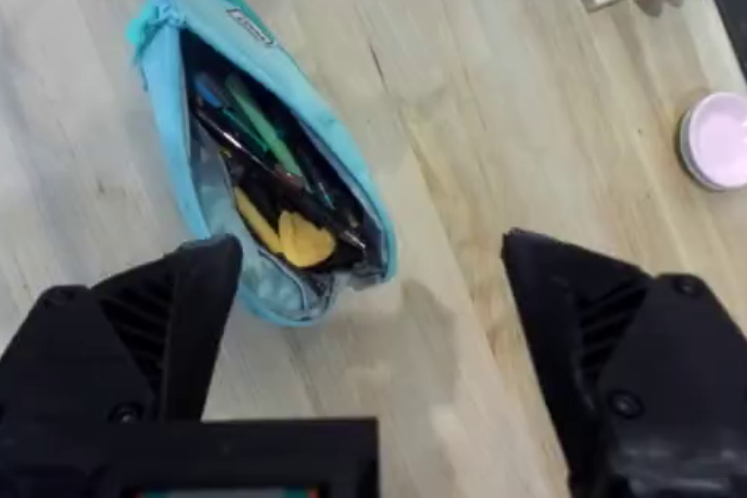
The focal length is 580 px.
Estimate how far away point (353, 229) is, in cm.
37.2
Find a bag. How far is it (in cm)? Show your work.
Location: (234, 46)
Endpoints: (172, 185), (321, 99)
Size in the image = sqrt((321 - 172)^2 + (185 - 99)^2) = 172 px
Actual size: about 9.7 cm
Depth = focal length * actual size / size in the image = 580 * 9.7 / 172 = 32.7 cm
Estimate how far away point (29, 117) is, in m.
0.37
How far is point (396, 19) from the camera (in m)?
0.44
